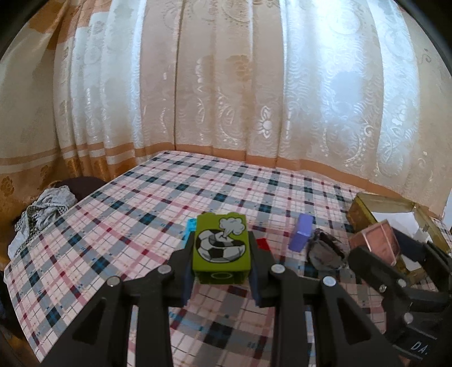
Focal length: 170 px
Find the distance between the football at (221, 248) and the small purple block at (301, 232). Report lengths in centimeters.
14.0
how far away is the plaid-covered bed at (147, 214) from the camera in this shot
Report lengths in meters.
0.263
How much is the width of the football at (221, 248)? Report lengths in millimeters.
31
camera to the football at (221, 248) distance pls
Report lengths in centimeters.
9.2
